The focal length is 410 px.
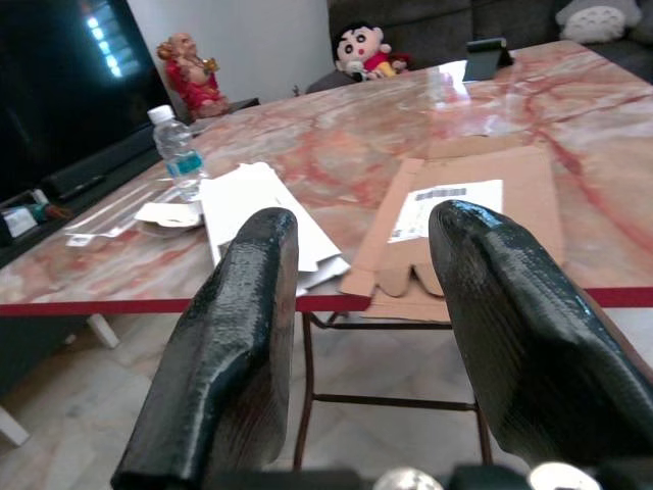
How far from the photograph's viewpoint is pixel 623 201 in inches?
13.36

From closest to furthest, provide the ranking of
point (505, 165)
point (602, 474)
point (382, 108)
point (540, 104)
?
point (602, 474) < point (505, 165) < point (540, 104) < point (382, 108)

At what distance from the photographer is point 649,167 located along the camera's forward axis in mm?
374

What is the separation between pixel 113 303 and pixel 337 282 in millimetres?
242

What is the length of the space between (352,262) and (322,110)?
618 millimetres

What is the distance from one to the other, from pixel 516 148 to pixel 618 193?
128 mm

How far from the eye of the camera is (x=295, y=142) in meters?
0.734

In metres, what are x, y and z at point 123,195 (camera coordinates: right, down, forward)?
(-0.360, -0.078, 0.735)

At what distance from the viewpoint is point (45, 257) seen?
562 mm

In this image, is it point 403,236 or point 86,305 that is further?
point 86,305

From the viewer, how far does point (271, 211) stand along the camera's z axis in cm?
8.8

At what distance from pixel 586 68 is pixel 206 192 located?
641mm

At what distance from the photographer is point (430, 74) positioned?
936 millimetres

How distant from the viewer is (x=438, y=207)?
96 millimetres

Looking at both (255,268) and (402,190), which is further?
(402,190)

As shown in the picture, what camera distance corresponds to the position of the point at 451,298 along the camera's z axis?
3.45 inches

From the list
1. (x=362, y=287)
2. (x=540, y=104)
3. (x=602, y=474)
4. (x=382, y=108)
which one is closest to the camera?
(x=602, y=474)

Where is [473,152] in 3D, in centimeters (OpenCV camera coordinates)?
(17.8, -10.4, 49.3)

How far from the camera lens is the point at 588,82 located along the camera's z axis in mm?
619

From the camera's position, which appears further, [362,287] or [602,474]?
[362,287]

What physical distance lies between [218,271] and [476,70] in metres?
0.851

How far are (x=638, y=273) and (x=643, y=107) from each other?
331 mm

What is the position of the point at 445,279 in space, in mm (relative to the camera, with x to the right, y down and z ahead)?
(27, 9, 92)
